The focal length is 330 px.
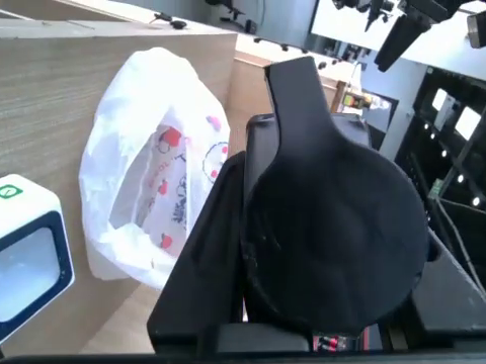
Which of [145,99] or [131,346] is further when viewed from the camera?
[131,346]

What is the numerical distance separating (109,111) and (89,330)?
1.203 ft

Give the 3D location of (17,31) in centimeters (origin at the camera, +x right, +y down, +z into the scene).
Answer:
(-19.6, -13.2, 30.2)

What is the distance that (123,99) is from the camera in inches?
15.32

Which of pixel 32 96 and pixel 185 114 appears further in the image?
pixel 185 114

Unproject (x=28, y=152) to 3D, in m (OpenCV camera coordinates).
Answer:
(-0.205, -0.029, 0.332)

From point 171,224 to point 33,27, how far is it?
0.36m

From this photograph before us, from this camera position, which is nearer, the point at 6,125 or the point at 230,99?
the point at 6,125

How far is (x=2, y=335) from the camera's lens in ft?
0.94

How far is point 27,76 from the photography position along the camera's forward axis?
304 mm

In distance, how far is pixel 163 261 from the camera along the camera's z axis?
0.56 m

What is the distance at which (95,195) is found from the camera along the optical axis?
1.197 feet

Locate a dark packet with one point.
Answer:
[336, 229]

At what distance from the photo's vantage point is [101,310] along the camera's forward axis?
560mm

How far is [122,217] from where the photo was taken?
0.51 metres

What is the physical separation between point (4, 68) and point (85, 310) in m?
0.37

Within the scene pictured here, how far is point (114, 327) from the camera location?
58.3 cm

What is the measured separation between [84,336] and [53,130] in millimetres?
355
